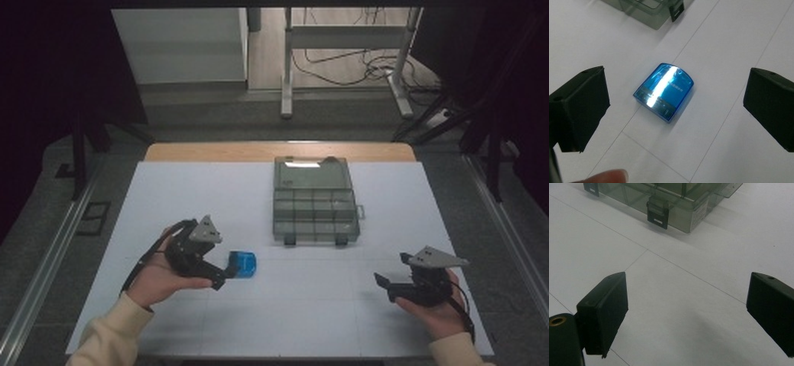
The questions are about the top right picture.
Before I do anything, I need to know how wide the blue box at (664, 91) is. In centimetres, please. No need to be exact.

5

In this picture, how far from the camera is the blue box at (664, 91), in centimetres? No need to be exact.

19

